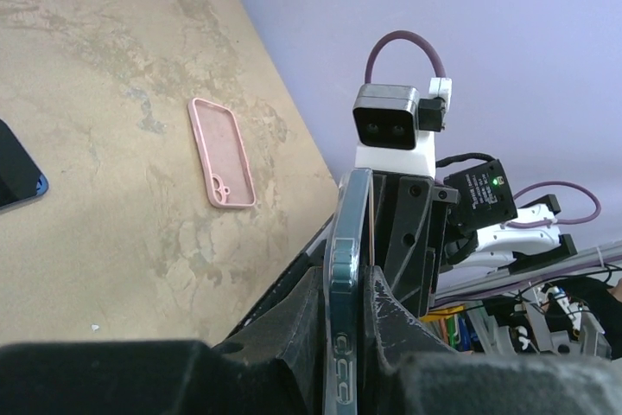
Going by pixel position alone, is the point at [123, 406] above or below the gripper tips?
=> Below
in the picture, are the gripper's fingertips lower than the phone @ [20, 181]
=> Yes
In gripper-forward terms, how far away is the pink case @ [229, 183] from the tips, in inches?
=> ~11.0 inches
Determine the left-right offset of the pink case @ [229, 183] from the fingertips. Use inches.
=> Left 6.9 inches
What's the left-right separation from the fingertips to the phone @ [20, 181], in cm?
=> Left 26.3 centimetres
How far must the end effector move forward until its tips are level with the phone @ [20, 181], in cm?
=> ~13.0 centimetres
